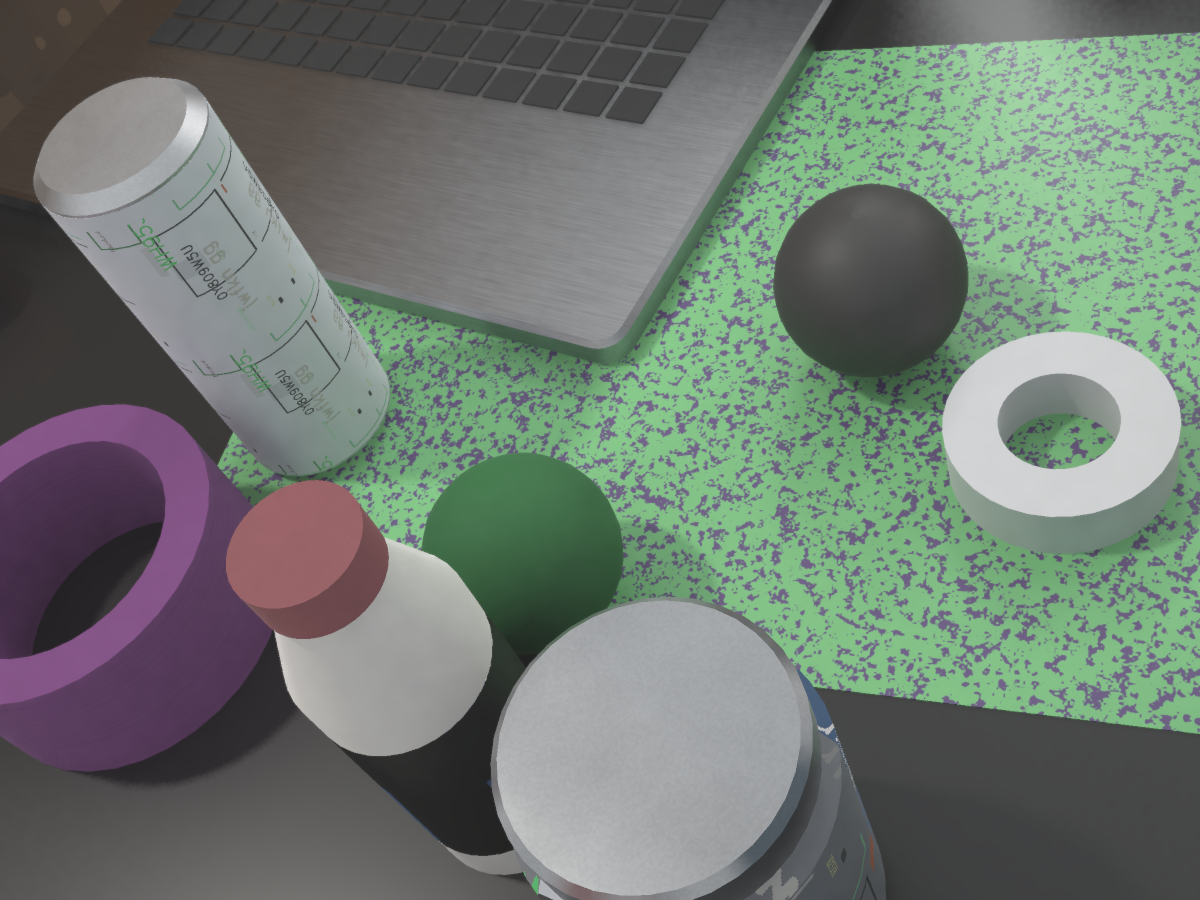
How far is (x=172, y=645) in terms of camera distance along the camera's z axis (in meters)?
0.41

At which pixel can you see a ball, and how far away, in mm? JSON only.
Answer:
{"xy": [870, 280], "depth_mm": 390}

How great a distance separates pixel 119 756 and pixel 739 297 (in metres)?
0.24

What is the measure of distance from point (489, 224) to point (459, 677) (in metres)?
0.24

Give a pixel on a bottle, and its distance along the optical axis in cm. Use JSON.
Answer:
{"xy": [384, 658], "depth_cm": 29.3}

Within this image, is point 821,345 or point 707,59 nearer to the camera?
point 821,345

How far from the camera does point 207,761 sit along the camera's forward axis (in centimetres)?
42.3

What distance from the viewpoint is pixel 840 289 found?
0.39 meters

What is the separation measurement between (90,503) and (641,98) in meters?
0.24

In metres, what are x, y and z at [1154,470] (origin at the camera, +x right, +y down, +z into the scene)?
(0.144, 0.005, 0.367)

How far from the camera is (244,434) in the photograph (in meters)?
0.46

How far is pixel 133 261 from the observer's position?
0.39 meters

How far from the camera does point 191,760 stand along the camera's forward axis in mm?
424

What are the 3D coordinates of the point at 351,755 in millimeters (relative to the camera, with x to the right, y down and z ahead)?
(-56, 69, 320)

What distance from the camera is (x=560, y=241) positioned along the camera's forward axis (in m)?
0.49

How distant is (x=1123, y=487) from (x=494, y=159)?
0.26m

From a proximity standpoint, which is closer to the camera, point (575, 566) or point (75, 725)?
point (575, 566)

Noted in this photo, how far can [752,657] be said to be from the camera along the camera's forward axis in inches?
11.04

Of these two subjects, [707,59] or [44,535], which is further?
[707,59]
